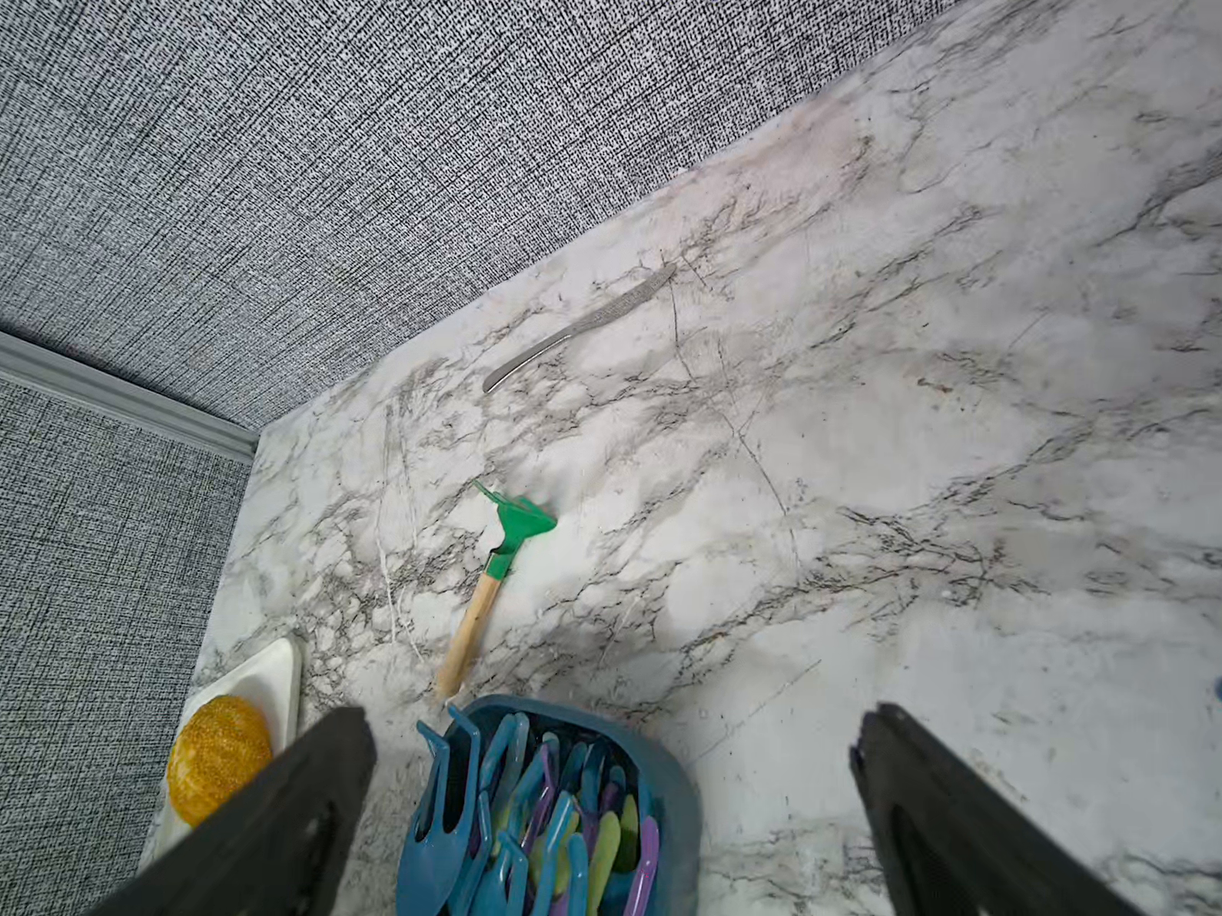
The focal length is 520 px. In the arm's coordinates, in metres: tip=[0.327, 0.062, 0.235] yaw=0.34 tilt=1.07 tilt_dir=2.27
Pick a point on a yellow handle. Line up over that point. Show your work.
Yellow handle: at (465, 642)
Where the gripper would land: (852, 750)
Gap right in the image ≈ -0.269 m
Gap up in the image ≈ 0.068 m
Image right, in the arm's axes = (cos(yaw), sin(yaw)) = (cos(0.34), sin(0.34)) = (0.943, 0.333)
Image up, in the arm's axes = (-sin(yaw), cos(yaw)) = (-0.333, 0.943)
Move = gap right × image right + gap up × image up = -0.269 × (0.943, 0.333) + 0.068 × (-0.333, 0.943) = (-0.276, -0.025) m
New position = tip + move = (0.327, 0.062) + (-0.276, -0.025) = (0.051, 0.037) m
Length of the move = √((-0.276)² + (-0.025)²) = 0.277 m
Lined up to begin with (within 0.02 m)? 0.277 ≥ 0.02, so no
